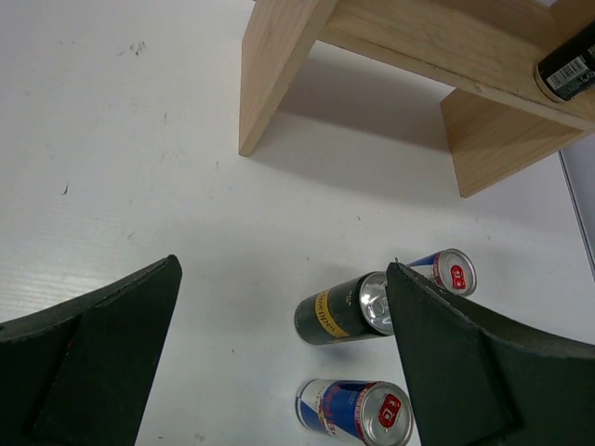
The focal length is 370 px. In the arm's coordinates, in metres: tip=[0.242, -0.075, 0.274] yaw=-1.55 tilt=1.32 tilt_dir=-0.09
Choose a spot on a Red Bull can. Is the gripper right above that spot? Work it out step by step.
Red Bull can: at (449, 268)
Where the gripper would land: (184, 337)
Gap right in the image ~ 0.234 m
Gap up in the image ~ 0.067 m
Image right, in the arm's axes = (cos(yaw), sin(yaw)) = (cos(-1.55), sin(-1.55)) = (0.021, -1.000)
Image up, in the arm's axes = (-sin(yaw), cos(yaw)) = (1.000, 0.021)
Move = gap right * image right + gap up * image up = 0.234 * (0.021, -1.000) + 0.067 * (1.000, 0.021) = (0.072, -0.233) m
Goal = tip + move = (0.242, -0.075) + (0.072, -0.233) = (0.314, -0.308) m
Length of the move = sqrt(0.072**2 + (-0.233)**2) = 0.244 m
Lined up (within 0.02 m)? 0.244 >= 0.02, so no
